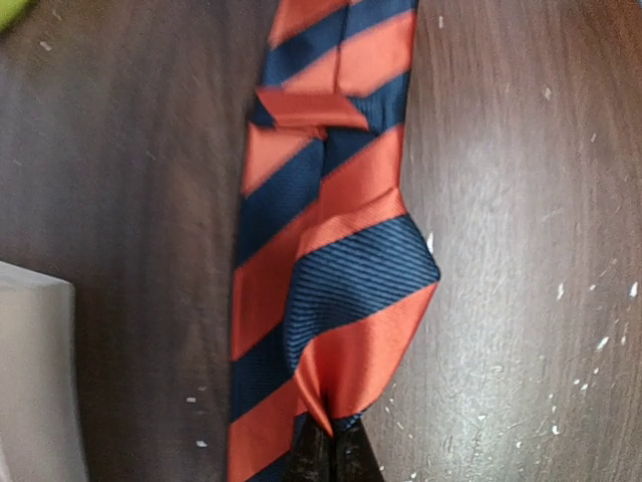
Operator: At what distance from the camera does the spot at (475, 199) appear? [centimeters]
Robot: 12.1 cm
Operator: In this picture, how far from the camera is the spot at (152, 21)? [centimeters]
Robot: 12.2 cm
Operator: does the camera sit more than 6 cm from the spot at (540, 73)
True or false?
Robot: True
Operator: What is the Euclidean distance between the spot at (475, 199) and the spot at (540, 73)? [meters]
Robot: 0.075 m
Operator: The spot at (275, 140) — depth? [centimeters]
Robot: 11.9 cm
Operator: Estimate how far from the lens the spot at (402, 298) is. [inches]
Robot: 3.0 in
